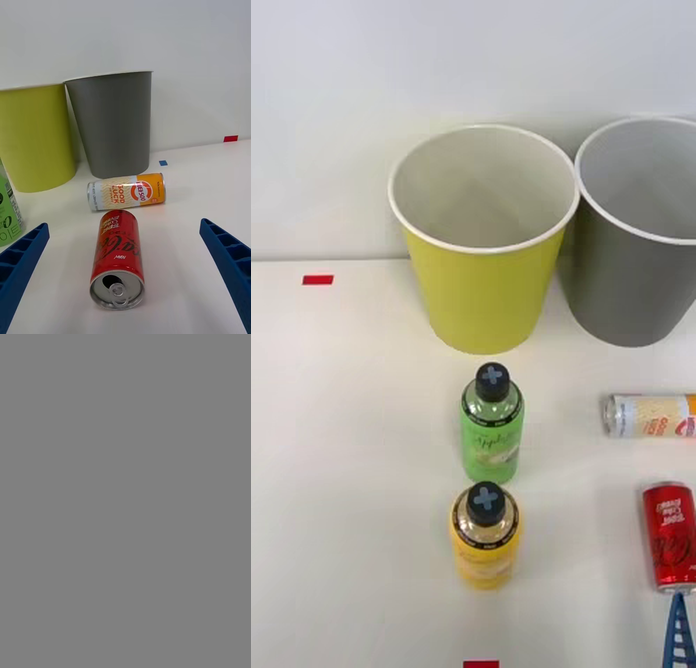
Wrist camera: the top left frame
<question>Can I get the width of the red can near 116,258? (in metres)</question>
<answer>0.048 m</answer>
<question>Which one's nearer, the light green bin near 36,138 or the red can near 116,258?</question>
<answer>the red can</answer>
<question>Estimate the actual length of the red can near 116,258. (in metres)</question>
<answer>0.109 m</answer>
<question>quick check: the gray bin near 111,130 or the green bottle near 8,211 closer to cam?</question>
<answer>the green bottle</answer>
